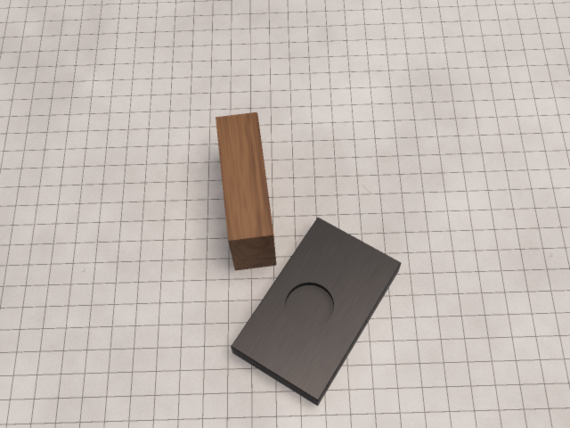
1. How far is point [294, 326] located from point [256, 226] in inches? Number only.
2.2
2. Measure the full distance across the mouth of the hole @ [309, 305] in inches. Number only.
1.0
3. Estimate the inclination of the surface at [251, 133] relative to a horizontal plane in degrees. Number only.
0
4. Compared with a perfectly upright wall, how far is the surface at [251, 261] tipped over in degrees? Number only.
0
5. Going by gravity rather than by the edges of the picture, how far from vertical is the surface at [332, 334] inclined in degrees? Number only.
90
